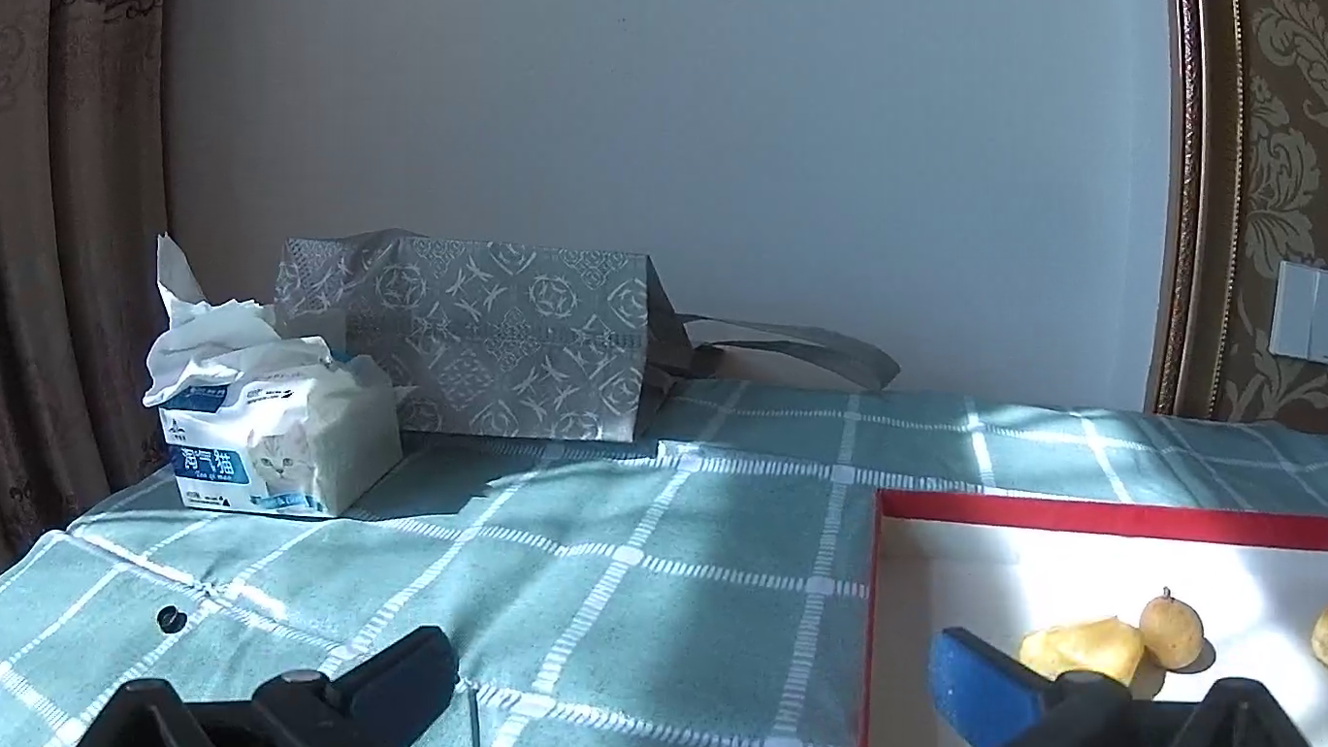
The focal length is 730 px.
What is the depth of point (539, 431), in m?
0.442
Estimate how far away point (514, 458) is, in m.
0.447
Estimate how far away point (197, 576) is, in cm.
30.9
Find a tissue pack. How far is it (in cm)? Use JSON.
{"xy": [268, 442], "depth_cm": 35.0}
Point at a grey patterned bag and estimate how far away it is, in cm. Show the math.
Location: (483, 347)
Edge pixels: (576, 439), (594, 251)
Size in the image = sqrt((594 - 576)**2 + (439 - 251)**2) = 189 px
Real size ~ 11.5 cm
Distance = focal length * real size / size in the image = 730 * 11.5 / 189 = 44.4 cm
